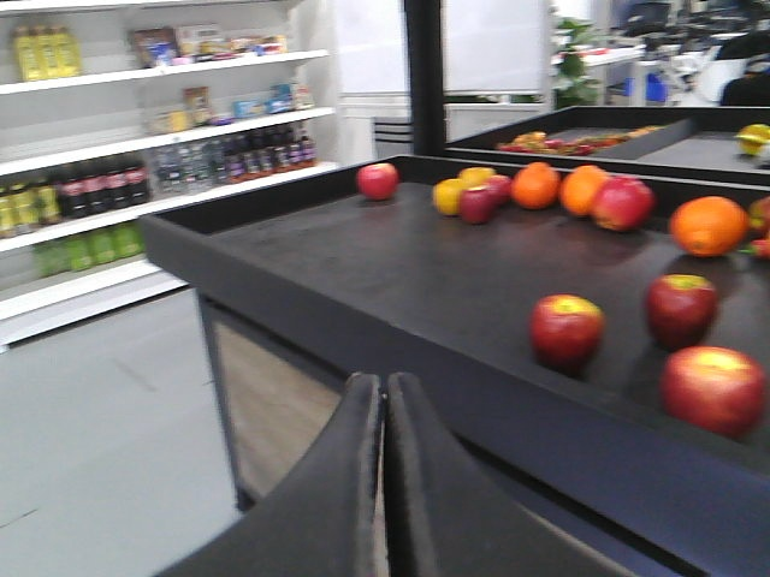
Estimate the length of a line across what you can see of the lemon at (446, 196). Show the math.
Actual size ≈ 7.9 cm
Endpoints: (442, 213), (452, 178)
Apparent size = sqrt((452 - 442)^2 + (213 - 178)^2) = 36 px
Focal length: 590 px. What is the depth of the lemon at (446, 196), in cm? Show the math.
Distance = focal length * actual size / apparent size = 590 * 7.9 / 36 = 129.5 cm
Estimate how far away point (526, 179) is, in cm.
118.3
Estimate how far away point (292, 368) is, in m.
1.00
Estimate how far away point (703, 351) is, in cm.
50.2
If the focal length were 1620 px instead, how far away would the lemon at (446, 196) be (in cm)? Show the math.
Distance = focal length * actual size / apparent size = 1620 * 7.9 / 36 = 355.5 cm
